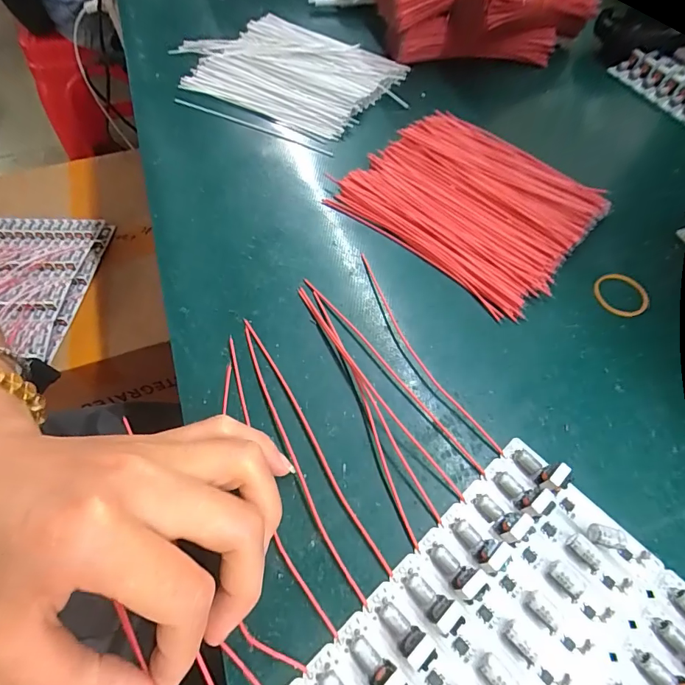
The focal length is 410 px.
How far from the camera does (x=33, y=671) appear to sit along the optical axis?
0.396ft

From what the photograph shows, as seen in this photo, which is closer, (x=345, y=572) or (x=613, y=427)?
(x=345, y=572)

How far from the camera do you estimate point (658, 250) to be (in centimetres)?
27.6

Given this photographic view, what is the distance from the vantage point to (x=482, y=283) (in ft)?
0.823

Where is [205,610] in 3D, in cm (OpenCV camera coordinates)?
(-4.4, 8.6, 13.2)

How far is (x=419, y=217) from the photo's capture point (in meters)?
0.278

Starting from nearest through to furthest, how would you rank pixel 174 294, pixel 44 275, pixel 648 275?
pixel 174 294 < pixel 648 275 < pixel 44 275

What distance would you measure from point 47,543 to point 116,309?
1.904 feet

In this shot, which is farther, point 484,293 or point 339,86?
point 339,86

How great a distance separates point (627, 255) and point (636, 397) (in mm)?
113

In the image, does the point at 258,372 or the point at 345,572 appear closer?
the point at 345,572

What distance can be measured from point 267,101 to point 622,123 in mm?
448

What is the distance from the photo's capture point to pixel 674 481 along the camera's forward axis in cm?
19.5

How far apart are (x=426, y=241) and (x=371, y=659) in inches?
8.75

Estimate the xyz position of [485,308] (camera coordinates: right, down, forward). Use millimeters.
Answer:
(86, -20, 246)

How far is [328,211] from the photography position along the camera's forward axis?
0.285 m

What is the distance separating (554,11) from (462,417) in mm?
409

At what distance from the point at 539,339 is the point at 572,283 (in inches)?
1.96

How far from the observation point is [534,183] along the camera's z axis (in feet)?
0.947

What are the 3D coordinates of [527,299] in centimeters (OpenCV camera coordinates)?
(11.0, -2.6, 24.5)

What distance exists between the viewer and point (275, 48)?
386mm

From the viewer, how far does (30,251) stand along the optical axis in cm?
62.9

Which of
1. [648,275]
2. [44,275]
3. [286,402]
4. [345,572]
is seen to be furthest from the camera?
[44,275]
